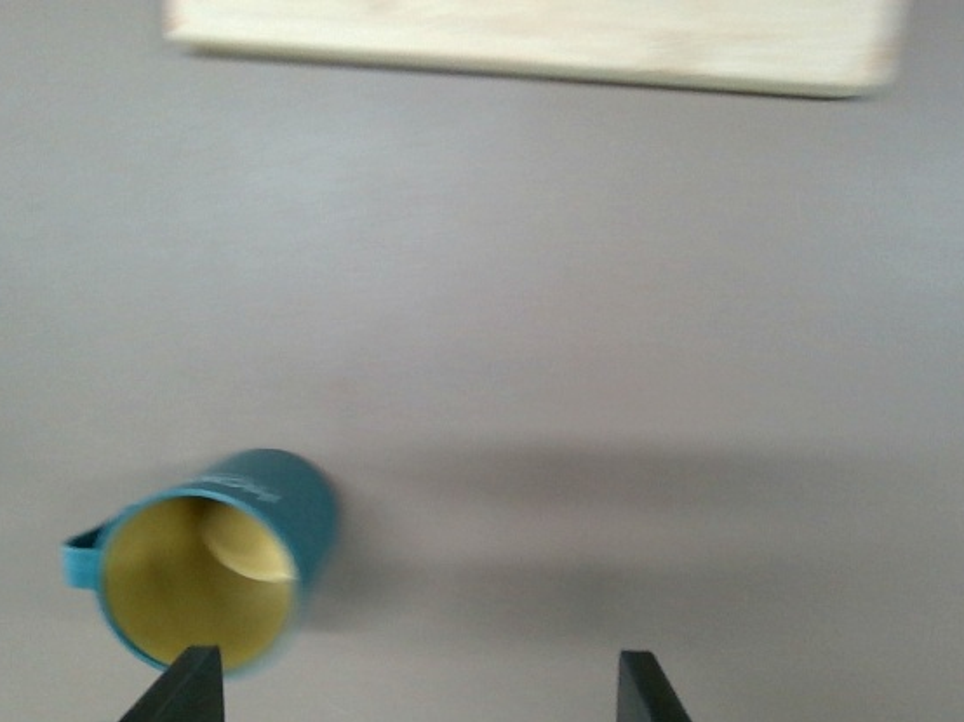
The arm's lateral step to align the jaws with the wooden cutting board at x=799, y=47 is 0.167 meters right.
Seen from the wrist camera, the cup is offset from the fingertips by 0.122 meters left.
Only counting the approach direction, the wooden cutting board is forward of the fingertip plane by 0.176 meters.
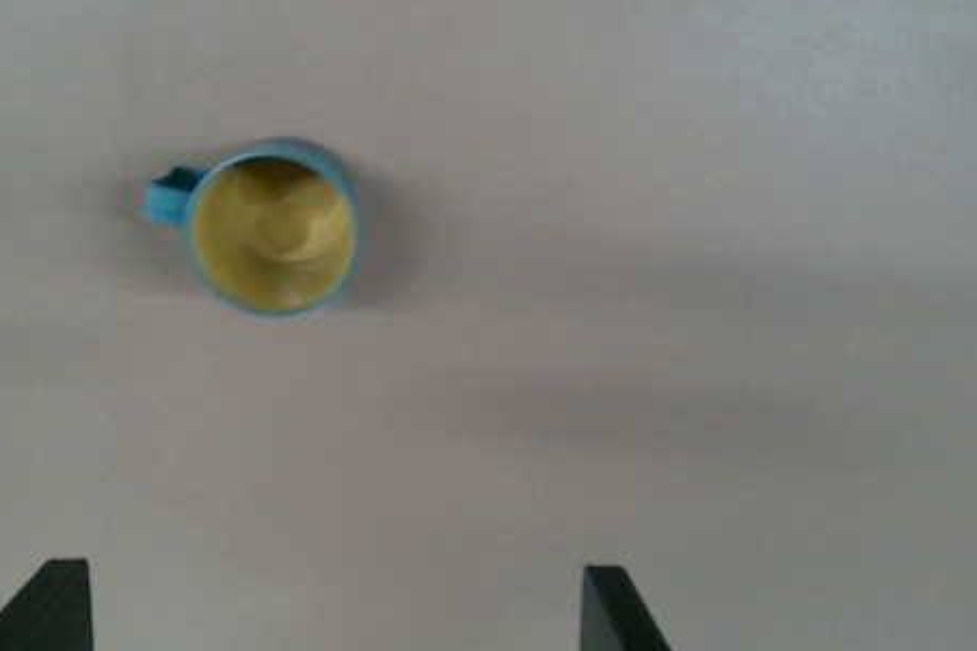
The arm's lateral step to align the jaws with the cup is 0.064 meters left.
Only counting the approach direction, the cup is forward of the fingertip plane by 0.339 meters.
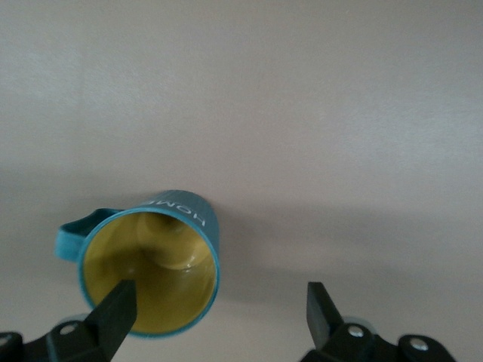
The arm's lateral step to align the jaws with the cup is 0.063 meters left.
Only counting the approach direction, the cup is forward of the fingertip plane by 0.101 meters.
